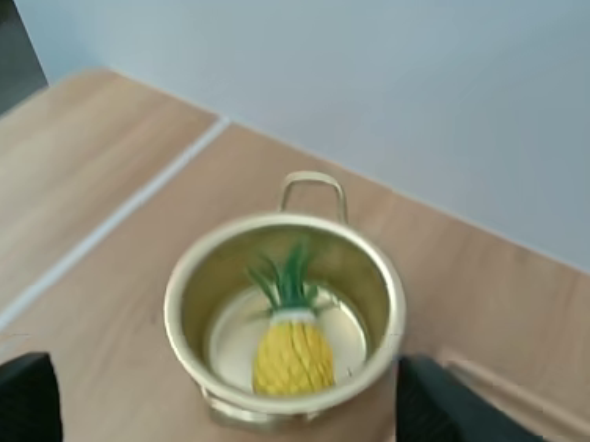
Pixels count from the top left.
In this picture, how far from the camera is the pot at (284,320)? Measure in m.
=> Somewhere near 0.425 metres.
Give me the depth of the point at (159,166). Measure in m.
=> Depth: 0.617 metres.
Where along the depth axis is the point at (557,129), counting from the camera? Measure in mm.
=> About 444 millimetres from the camera.
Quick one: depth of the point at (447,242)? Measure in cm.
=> I'd estimate 54.4 centimetres.
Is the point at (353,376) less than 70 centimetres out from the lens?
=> Yes.
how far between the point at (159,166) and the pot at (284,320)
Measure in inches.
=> Somewhere around 10.4 inches.
